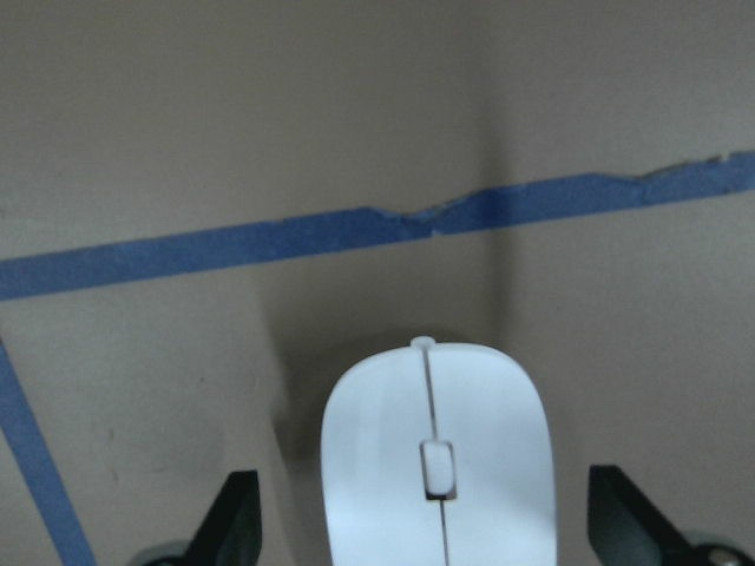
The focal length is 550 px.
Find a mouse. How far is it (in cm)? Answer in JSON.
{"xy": [437, 456], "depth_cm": 13.0}
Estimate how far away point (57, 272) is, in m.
0.133
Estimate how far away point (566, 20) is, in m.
0.118
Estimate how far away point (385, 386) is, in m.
0.131
